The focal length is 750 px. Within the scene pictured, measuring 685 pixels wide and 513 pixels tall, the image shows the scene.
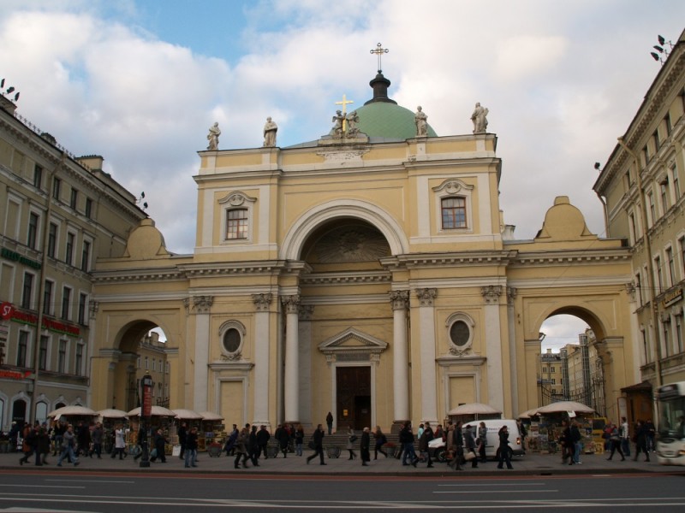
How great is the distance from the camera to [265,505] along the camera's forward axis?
13.2 metres

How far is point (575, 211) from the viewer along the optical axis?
135ft

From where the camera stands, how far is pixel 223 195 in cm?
4206

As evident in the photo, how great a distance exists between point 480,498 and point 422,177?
27326 mm

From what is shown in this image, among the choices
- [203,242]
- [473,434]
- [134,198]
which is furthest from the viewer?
[134,198]

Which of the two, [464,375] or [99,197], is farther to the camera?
[99,197]

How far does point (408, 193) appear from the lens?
4053 centimetres

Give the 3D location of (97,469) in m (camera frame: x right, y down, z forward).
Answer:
(-8.00, 6.97, 24.55)

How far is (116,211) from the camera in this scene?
159 ft

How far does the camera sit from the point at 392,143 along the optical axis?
41375 mm

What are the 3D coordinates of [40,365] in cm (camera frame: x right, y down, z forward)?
(-1564, 566, 3897)

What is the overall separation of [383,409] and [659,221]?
17.7 metres

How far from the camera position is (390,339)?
42875 millimetres

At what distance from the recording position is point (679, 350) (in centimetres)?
3238

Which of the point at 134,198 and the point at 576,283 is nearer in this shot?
the point at 576,283

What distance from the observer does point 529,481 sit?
1956cm

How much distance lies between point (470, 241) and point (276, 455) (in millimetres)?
14739

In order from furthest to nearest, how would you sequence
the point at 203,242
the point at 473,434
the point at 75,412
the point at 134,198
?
the point at 134,198
the point at 203,242
the point at 75,412
the point at 473,434

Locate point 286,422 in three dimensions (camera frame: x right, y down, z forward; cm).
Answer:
(-286, 848, 3831)

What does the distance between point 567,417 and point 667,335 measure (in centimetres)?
638

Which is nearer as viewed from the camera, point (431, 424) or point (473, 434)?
point (473, 434)

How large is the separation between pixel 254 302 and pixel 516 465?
18514 mm

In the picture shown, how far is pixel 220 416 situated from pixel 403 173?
52.6 ft
